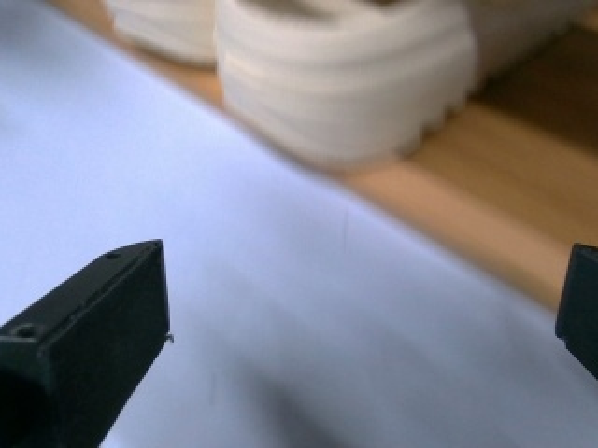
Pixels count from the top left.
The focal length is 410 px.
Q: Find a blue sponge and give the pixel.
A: There isn't a blue sponge in this view.
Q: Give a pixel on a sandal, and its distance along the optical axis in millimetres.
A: (346, 79), 141 millimeters
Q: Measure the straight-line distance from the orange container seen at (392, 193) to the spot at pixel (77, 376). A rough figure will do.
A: This photo doesn't show any orange container.
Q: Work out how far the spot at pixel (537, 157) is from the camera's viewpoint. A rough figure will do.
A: 160 millimeters.
